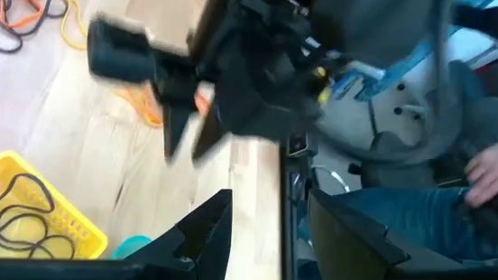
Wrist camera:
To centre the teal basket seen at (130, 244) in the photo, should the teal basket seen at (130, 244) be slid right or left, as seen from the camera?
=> right
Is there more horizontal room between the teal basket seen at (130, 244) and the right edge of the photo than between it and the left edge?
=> yes
